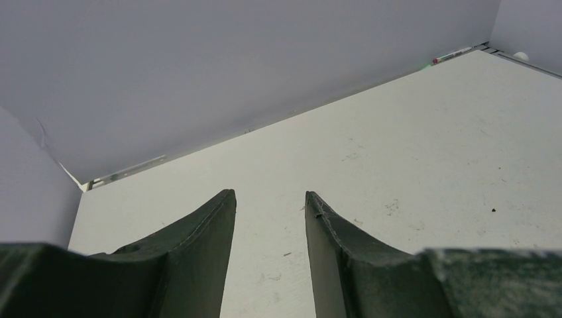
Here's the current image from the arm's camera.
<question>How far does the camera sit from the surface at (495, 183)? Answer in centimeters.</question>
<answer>47.4 cm</answer>
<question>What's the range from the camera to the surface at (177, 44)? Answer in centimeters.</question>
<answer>58.7 cm</answer>
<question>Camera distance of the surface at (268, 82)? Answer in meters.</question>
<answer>0.708 m</answer>
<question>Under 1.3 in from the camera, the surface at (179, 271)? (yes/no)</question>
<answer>no</answer>
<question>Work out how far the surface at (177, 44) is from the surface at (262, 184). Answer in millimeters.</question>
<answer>337 mm</answer>
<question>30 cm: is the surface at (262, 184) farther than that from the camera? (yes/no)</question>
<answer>yes</answer>
